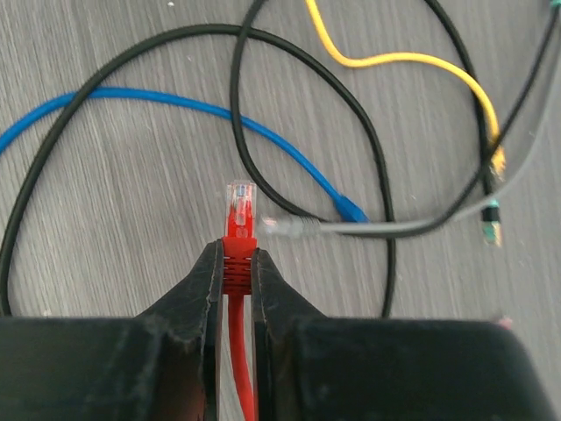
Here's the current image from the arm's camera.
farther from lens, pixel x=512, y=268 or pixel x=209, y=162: Pixel x=512, y=268
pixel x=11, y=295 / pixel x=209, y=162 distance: 14.3 centimeters
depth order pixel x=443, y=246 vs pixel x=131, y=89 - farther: Pixel x=443, y=246
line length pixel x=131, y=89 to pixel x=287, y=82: 11.3 centimeters
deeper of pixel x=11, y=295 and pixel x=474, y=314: Pixel x=474, y=314
